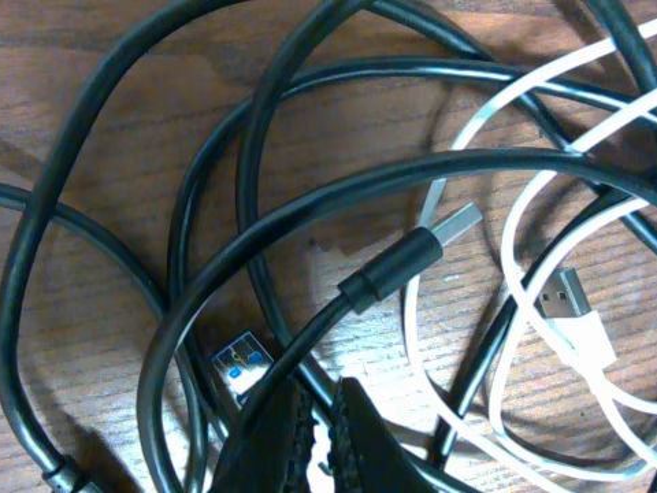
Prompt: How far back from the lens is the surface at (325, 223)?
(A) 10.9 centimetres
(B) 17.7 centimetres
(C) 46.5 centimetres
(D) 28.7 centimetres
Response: (A)

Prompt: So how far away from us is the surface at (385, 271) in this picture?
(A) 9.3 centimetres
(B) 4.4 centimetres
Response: (A)

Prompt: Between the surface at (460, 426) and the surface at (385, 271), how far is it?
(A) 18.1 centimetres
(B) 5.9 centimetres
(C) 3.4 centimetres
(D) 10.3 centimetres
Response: (B)

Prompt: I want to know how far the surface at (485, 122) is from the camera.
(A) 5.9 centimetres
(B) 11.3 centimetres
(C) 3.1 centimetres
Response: (B)

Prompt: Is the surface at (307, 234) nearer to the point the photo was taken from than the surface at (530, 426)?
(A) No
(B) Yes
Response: (B)

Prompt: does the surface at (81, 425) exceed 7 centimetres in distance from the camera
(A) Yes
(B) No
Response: (A)

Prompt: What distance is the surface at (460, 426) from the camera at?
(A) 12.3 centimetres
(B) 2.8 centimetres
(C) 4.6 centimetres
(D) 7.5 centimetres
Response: (A)

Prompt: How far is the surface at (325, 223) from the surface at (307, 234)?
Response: 0.5 centimetres

